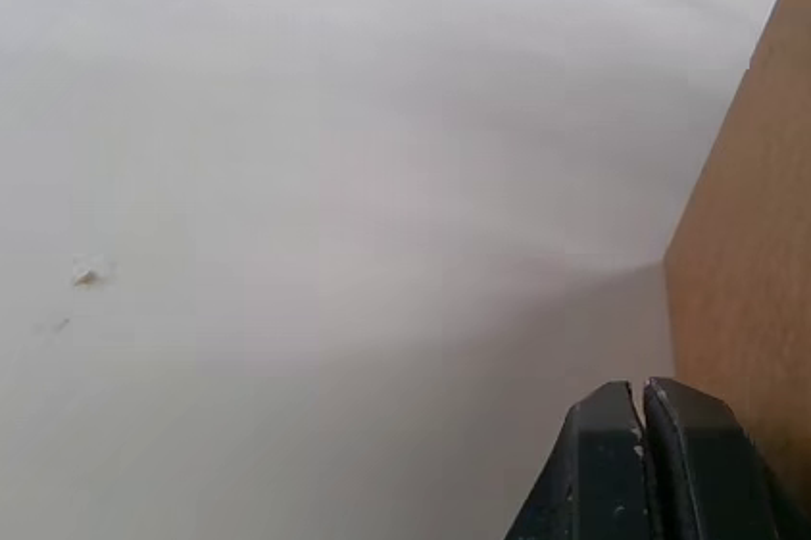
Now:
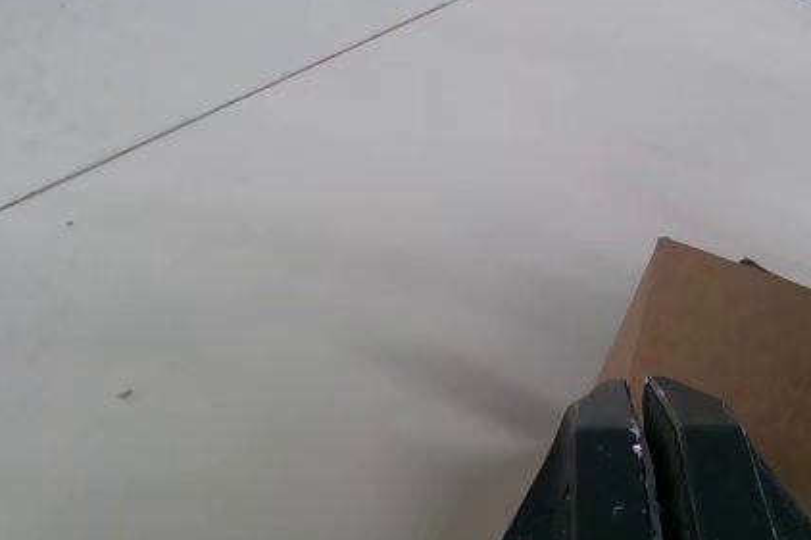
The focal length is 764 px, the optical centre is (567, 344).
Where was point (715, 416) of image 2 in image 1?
on the gripper
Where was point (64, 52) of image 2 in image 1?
out of view
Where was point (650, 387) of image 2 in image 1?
on the gripper
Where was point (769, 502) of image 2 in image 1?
on the gripper
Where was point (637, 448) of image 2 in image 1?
on the gripper
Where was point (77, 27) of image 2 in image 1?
out of view
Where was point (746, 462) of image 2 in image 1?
on the gripper
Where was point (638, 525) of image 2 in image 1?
on the gripper
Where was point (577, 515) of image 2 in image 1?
on the gripper
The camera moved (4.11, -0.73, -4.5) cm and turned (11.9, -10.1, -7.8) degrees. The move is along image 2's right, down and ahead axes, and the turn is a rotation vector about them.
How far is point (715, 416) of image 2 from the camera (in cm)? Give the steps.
In image 1: it moves with the camera, so can't triangulate
Depth by eye ~ 7.9 cm
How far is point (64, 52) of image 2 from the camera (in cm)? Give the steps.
In image 1: out of view, so can't triangulate
Depth by eye ~ 24.3 cm
